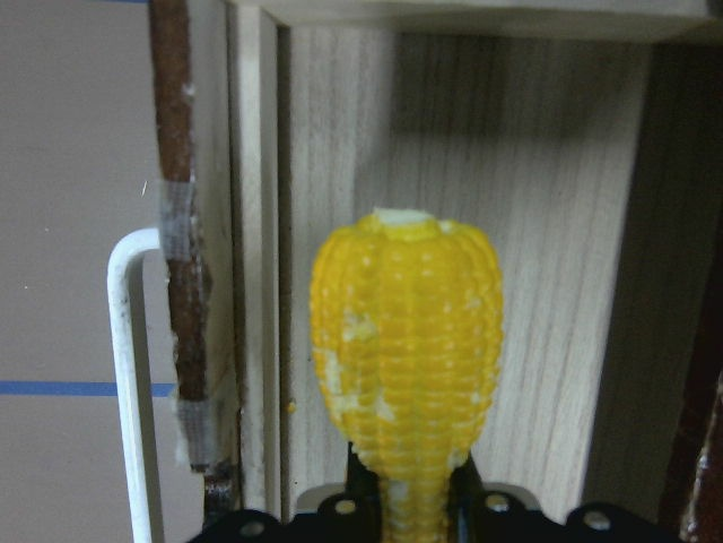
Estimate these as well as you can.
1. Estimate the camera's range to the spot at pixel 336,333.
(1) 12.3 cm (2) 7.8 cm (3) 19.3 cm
1
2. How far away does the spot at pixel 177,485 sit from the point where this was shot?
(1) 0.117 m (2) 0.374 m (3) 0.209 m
2
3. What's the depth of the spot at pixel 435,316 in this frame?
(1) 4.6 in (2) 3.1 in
1
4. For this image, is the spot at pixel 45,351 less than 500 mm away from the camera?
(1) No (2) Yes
2
